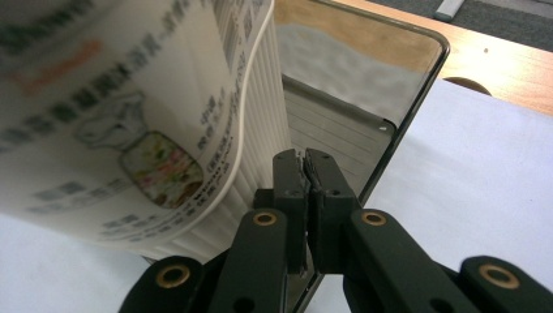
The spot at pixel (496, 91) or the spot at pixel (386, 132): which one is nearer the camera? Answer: The spot at pixel (386, 132).
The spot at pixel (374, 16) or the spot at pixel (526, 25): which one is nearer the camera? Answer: The spot at pixel (374, 16).
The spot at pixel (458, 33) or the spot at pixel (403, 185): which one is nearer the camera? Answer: The spot at pixel (403, 185).
